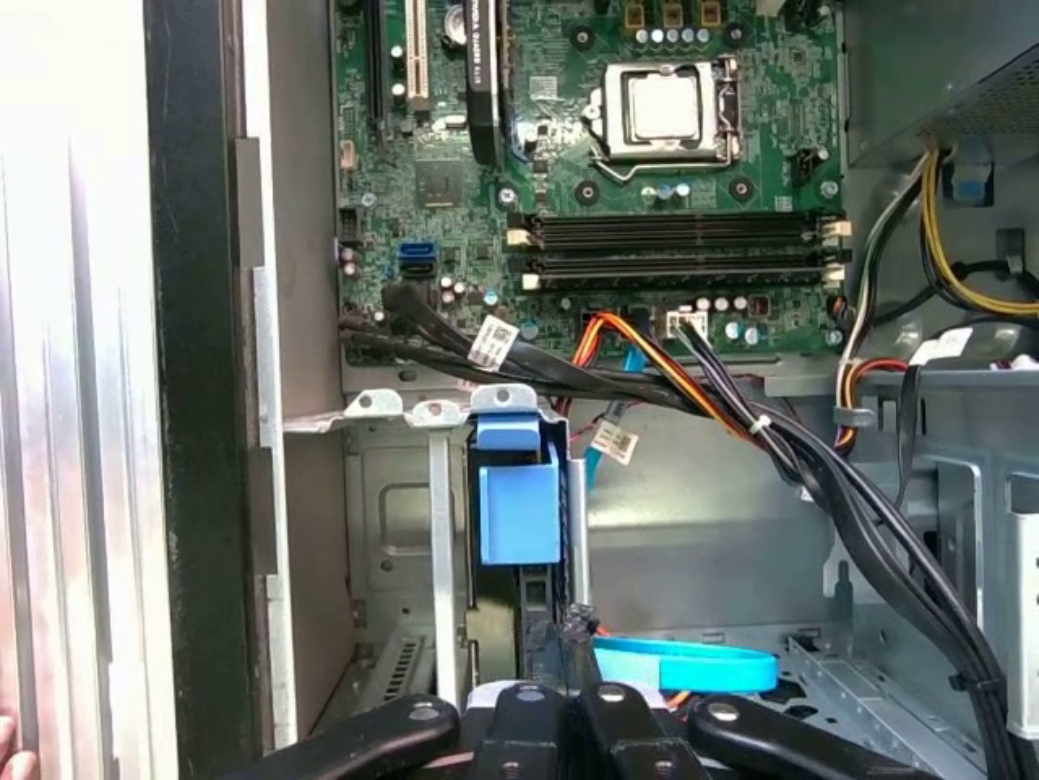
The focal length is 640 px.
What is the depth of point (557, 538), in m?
0.171
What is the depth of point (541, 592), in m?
0.174
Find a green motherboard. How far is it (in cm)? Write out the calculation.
Location: (413, 182)
Opposite edges: (338, 177), (840, 177)
Size in pixels = 840 − 338 = 502 px
Physical size ≈ 24.4 cm
Depth = focal length × physical size ÷ size in pixels = 640 × 24.4 ÷ 502 = 31.1 cm
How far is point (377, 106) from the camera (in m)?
0.305
